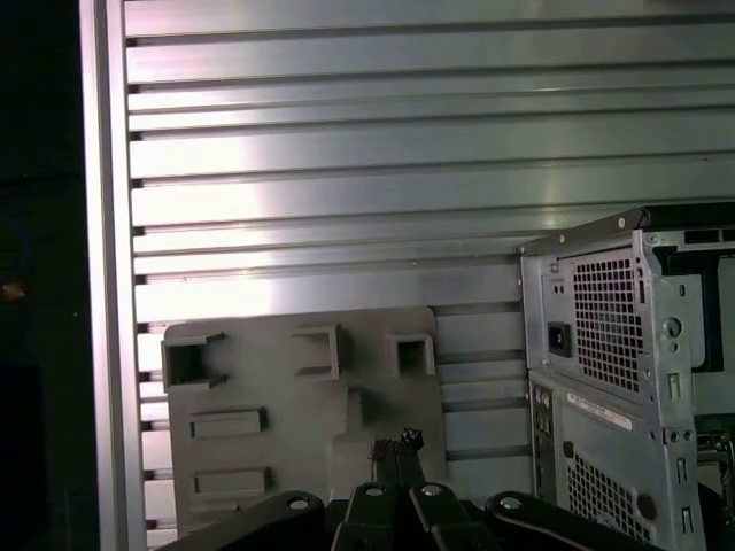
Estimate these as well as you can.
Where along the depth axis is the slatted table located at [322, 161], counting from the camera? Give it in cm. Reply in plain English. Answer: The depth of the slatted table located at [322, 161] is 37.6 cm.
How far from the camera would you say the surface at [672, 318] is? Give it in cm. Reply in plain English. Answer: The estimated depth of the surface at [672, 318] from the camera is 20.6 cm.
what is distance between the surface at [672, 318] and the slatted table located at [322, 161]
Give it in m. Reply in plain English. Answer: The segment joining the surface at [672, 318] and the slatted table located at [322, 161] has a length of 0.271 m.
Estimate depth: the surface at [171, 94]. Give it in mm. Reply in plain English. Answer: The depth of the surface at [171, 94] is 376 mm.
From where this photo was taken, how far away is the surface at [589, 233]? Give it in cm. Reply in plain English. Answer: The z-distance from the camera to the surface at [589, 233] is 25.7 cm.
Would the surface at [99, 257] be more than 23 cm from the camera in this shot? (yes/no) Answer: Yes
